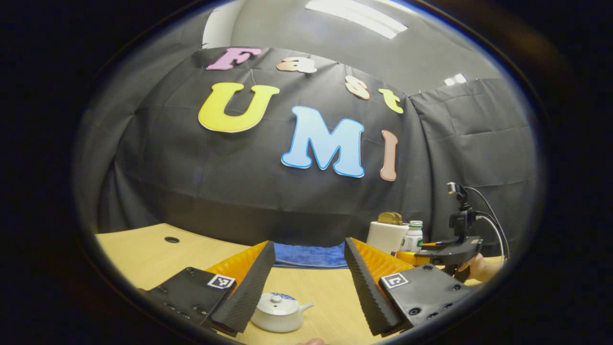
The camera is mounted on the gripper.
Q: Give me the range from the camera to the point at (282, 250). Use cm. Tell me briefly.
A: Roughly 48.0 cm.
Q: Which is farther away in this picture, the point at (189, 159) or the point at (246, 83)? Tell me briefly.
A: That's the point at (246, 83).
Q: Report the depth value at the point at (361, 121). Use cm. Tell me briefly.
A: The depth is 74.7 cm.
